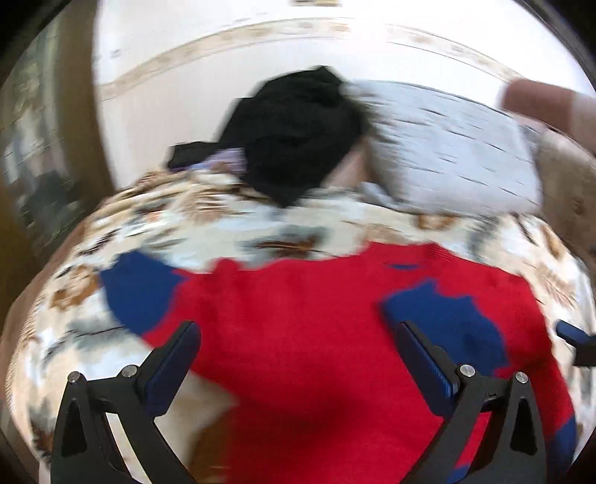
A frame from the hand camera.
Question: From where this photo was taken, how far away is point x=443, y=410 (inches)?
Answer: 2.2

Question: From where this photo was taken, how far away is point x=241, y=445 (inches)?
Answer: 5.2

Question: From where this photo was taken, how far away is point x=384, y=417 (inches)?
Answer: 5.6

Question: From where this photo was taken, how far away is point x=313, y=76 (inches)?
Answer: 21.4

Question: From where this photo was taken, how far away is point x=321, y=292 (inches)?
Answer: 10.2

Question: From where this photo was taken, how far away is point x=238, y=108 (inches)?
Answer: 24.5

